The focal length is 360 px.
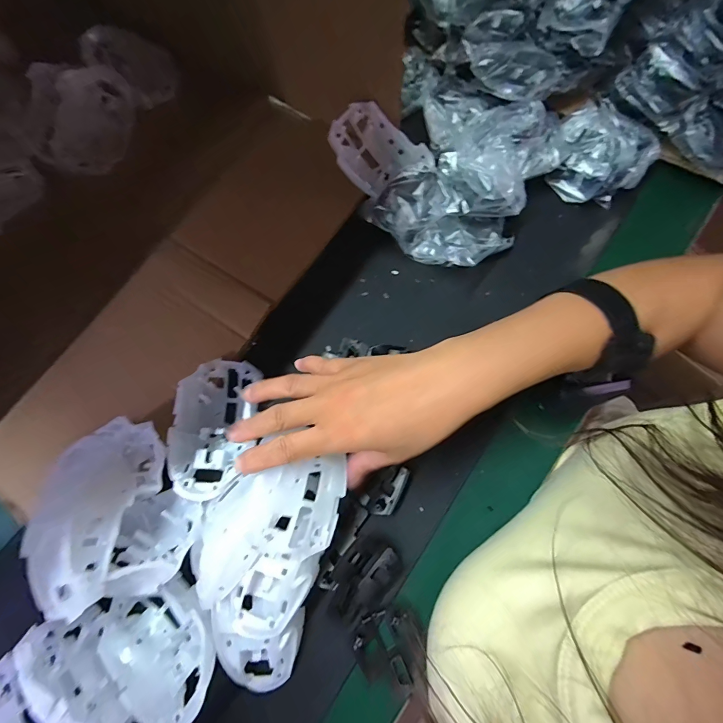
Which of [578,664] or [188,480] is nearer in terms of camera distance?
[578,664]

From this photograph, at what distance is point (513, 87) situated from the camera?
0.313m

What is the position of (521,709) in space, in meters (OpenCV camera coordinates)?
(0.067, 0.145, 0.149)

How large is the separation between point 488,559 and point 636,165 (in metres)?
0.367

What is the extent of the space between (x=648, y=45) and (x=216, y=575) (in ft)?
1.892

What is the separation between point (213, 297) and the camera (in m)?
0.347

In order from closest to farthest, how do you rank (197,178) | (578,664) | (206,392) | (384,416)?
(578,664)
(384,416)
(206,392)
(197,178)

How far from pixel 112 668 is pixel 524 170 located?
21.29 inches

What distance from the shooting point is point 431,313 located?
0.344 meters

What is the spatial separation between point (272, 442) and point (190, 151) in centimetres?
36.5

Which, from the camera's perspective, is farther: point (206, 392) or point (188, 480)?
point (206, 392)

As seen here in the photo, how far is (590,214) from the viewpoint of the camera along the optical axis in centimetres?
35.9

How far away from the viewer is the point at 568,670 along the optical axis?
149 millimetres

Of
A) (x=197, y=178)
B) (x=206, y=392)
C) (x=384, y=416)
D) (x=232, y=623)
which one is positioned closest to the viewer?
(x=384, y=416)

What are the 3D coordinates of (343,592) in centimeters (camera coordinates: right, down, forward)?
(-1.4, 18.0, 27.8)

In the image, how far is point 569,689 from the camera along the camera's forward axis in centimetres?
14.4

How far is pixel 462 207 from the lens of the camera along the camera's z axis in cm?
32.3

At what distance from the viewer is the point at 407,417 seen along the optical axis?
0.718 feet

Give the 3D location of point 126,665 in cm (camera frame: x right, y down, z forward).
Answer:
(-17.6, 22.8, 26.7)

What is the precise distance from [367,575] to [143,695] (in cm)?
17.4

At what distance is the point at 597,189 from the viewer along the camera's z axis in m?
0.341

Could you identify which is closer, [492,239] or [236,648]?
[236,648]

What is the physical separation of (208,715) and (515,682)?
0.326 m
